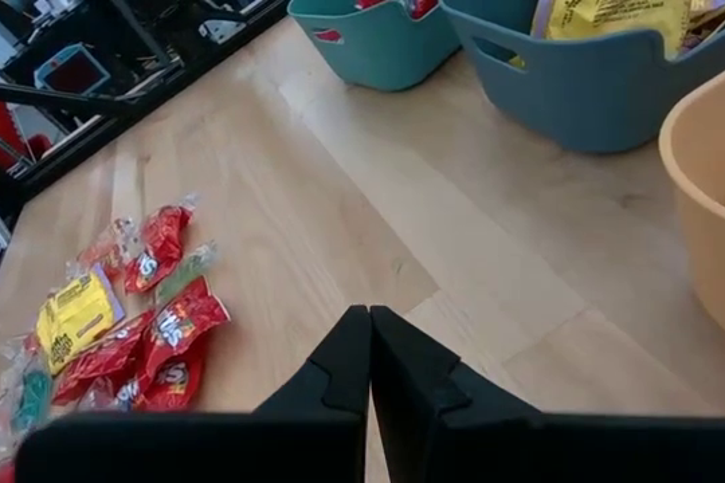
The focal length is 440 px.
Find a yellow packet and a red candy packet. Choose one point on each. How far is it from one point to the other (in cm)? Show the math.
Yellow packet: pixel (79, 313), depth: about 36.2 cm
Red candy packet: pixel (152, 266), depth: about 35.7 cm
Gap across the image: about 7.5 cm
Depth gap = 36.2 - 35.7 = 0.5 cm
Straight-line distance = sqrt(gap across the image^2 + depth gap^2) = sqrt(7.5^2 + 0.5^2) = 7.5 cm
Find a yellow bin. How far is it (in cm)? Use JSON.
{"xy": [709, 126], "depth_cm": 14.1}
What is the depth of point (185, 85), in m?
0.657
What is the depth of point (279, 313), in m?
0.275
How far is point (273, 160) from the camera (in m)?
0.398
